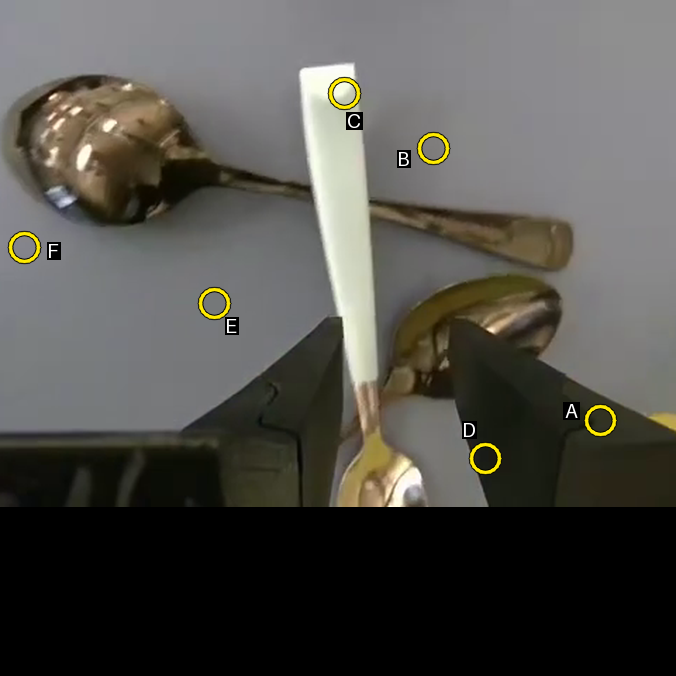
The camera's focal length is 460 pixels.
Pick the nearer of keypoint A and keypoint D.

It's keypoint A.

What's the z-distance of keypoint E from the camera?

13.9 cm, roughly.

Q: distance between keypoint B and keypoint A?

Close to 9.9 cm.

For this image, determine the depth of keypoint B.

The camera is 14.1 cm from keypoint B.

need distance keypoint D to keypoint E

Looks like 8.9 cm.

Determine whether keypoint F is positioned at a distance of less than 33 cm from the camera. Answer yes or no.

yes

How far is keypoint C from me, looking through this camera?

Approximately 11.4 cm.

